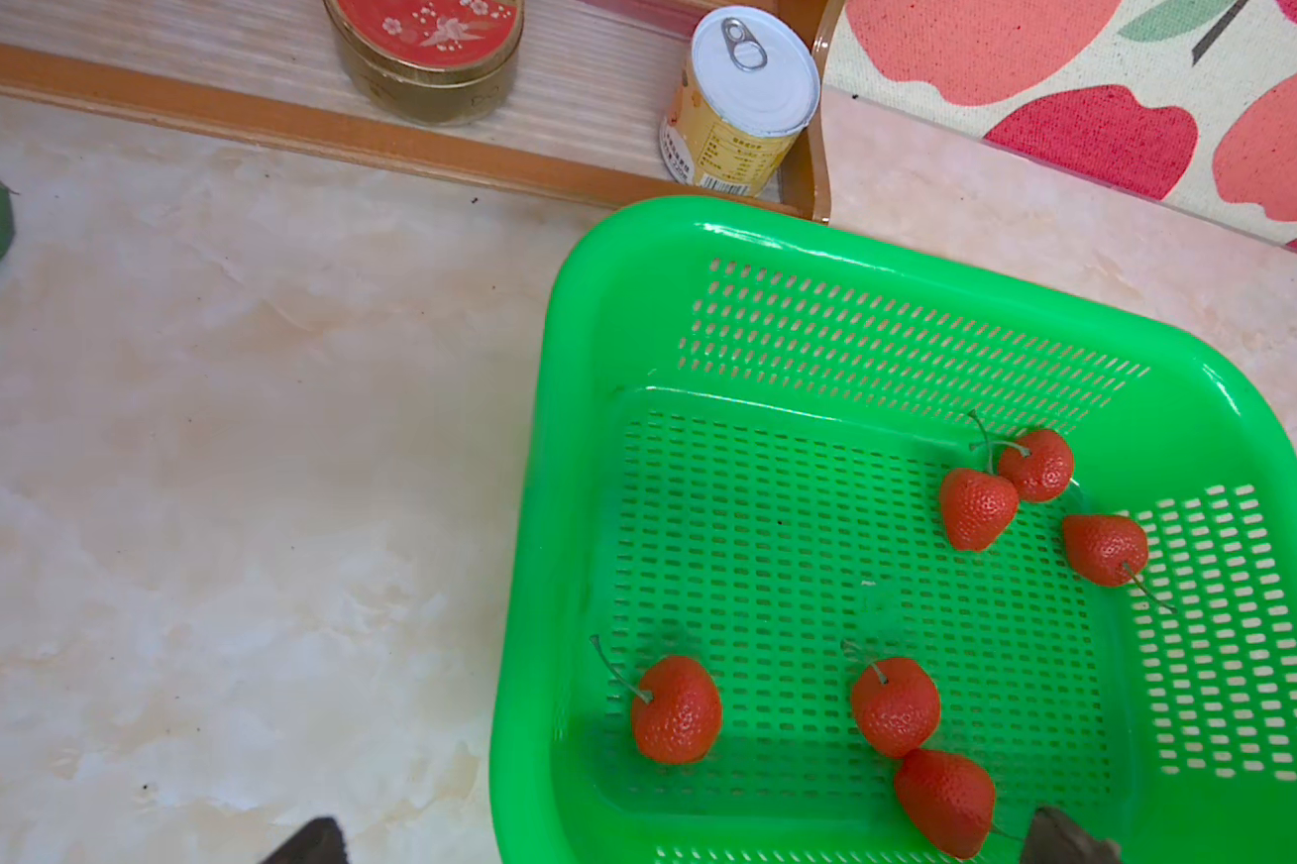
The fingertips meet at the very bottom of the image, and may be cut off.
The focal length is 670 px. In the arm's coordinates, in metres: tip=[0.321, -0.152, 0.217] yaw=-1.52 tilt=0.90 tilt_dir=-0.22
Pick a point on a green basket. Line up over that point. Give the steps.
Green basket: at (561, 462)
Where the gripper would land: (559, 801)
Gap right in the picture: about -0.006 m
Gap up in the picture: about 0.096 m
Picture right, in the arm's axes = (cos(yaw), sin(yaw)) = (cos(-1.52), sin(-1.52)) = (0.051, -0.999)
Picture up, in the arm's axes = (-sin(yaw), cos(yaw)) = (0.999, 0.051)
Move = gap right * picture right + gap up * picture up = -0.006 * (0.051, -0.999) + 0.096 * (0.999, 0.051) = (0.096, 0.011) m
New position = tip + move = (0.321, -0.152) + (0.096, 0.011) = (0.417, -0.141) m
Length of the move = sqrt(0.096^2 + 0.011^2) = 0.097 m
Lined up to begin with (within 0.02 m)? 0.097 >= 0.02, so no
